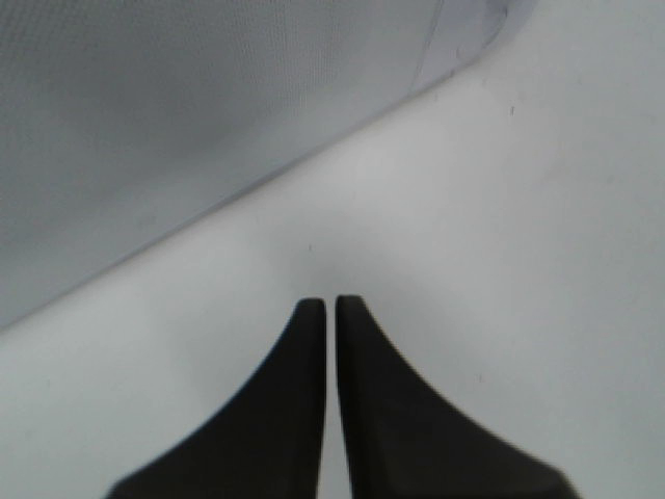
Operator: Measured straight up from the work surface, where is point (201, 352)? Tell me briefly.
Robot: It's 0.0 in up.
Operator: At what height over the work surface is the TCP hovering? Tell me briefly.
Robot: The tips are 5.8 in up.
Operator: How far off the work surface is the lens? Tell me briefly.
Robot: The camera is at 10.7 in.
